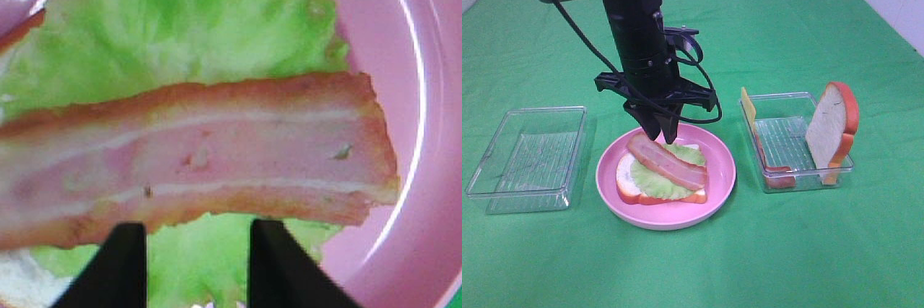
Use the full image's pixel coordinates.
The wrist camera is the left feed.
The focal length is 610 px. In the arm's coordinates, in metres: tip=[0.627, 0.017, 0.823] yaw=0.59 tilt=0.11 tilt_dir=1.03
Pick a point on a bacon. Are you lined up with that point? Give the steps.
Bacon: at (174, 161)
Where the gripper would land: (170, 153)
Error right in the picture ≈ 0.001 m
Error up in the picture ≈ -0.003 m
Picture right, in the arm's axes = (cos(yaw), sin(yaw)) = (cos(0.59), sin(0.59)) = (0.831, 0.556)
Picture up, in the arm's axes = (-sin(yaw), cos(yaw)) = (-0.556, 0.831)
Move = error right · picture right + error up · picture up = 0.001 · (0.831, 0.556) + (-0.003) · (-0.556, 0.831) = (0.002, -0.002) m
Goal = tip + move = (0.627, 0.017) + (0.002, -0.002) = (0.629, 0.015) m
Length of the move = √(0.002² + (-0.002)²) = 0.003 m
Lined up (within 0.02 m)? 0.003 < 0.02, so yes
